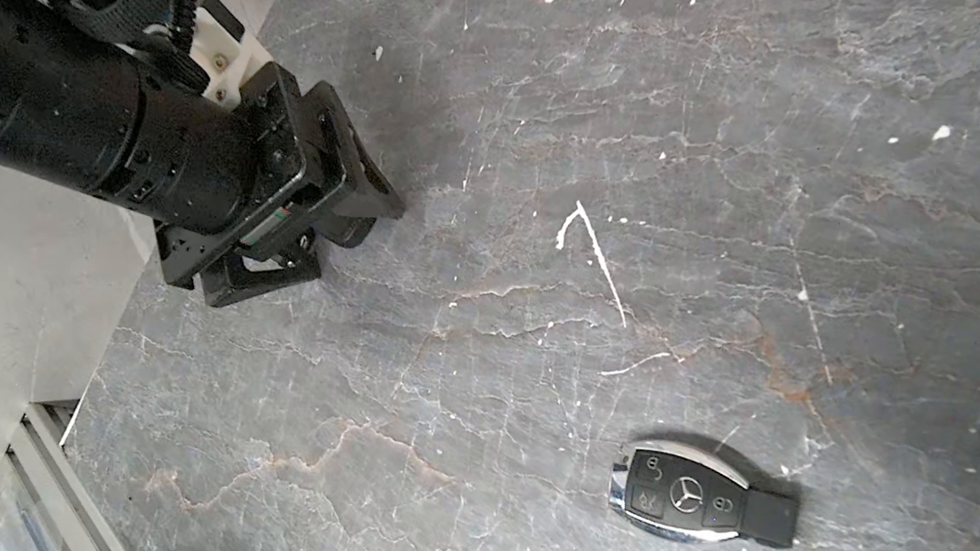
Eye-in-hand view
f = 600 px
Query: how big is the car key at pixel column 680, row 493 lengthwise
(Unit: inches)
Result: 2.9 inches
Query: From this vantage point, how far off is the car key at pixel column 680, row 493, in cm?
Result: 24.0 centimetres
